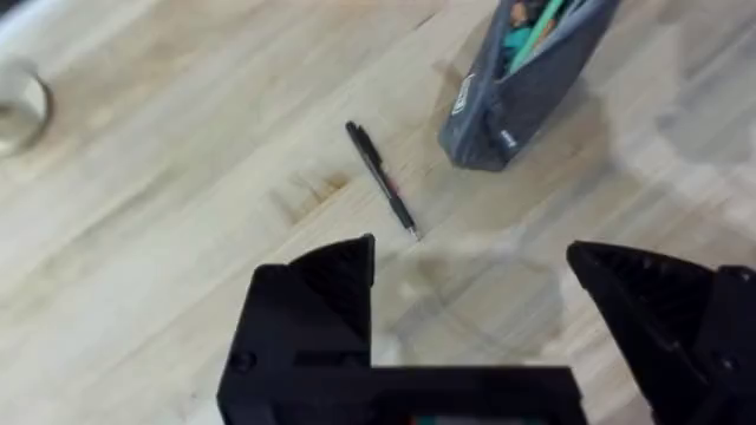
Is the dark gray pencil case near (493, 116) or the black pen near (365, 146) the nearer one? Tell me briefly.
the dark gray pencil case
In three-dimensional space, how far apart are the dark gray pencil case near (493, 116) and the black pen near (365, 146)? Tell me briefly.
Looks like 0.136 meters.
